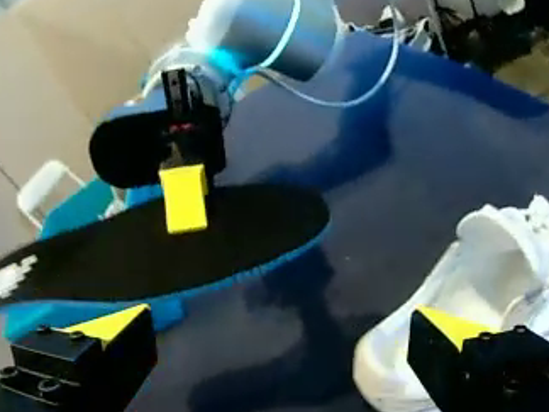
1. Looking at this photo, what's the depth of point (x=348, y=95)?
(1) 328.9 centimeters
(2) 73.5 centimeters
(3) 695.8 centimeters
(4) 155.5 centimeters
2
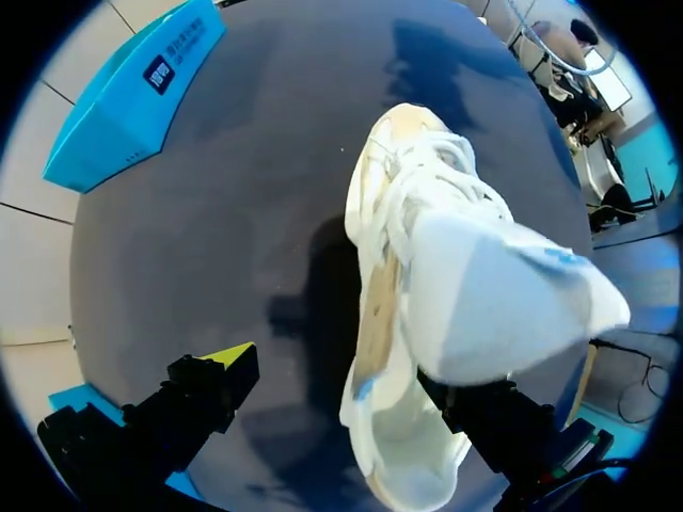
2. Looking at this photo, what's the depth of point (x=356, y=124)?
(1) 71.9 centimeters
(2) 38.1 centimeters
(3) 20.2 centimeters
(4) 135.9 centimeters
3
